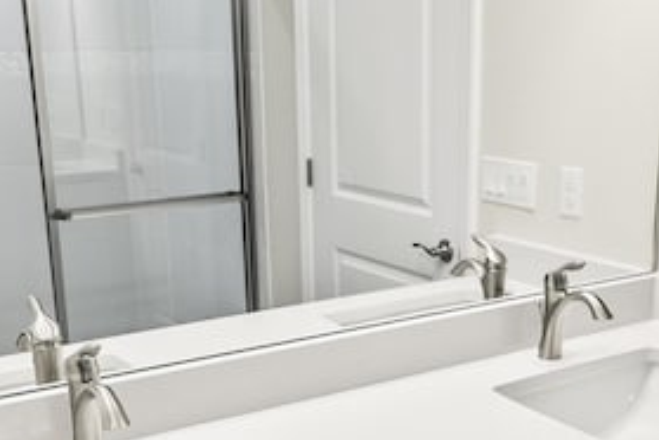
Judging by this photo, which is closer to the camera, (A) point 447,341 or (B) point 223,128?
(B) point 223,128

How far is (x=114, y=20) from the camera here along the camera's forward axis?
137 centimetres

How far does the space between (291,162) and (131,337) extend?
377 millimetres

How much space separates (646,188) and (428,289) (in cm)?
56

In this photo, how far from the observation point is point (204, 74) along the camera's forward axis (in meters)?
1.46

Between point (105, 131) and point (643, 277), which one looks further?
point (643, 277)

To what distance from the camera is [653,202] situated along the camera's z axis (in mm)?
2063

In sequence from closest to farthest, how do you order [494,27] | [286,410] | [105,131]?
[105,131] < [286,410] < [494,27]

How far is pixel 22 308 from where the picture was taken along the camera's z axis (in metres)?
1.37

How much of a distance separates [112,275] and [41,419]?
0.24 meters

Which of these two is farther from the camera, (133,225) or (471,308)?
(471,308)

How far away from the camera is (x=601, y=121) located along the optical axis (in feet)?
6.75

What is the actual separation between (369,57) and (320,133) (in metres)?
0.18

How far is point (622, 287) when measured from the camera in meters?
2.07

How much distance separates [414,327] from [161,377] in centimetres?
52

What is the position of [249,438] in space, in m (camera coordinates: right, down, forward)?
(-0.13, 0.34, 1.50)

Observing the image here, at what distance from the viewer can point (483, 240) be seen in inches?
76.4

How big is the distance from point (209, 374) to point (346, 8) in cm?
65

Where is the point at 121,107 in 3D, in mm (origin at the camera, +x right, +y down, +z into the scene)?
(-287, -153, 1392)

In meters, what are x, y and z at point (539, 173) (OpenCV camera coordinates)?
(0.44, -0.10, 2.02)

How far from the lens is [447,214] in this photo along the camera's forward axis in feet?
6.14

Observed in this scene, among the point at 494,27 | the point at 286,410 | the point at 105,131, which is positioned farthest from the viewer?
the point at 494,27

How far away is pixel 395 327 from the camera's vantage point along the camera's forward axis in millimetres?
1792
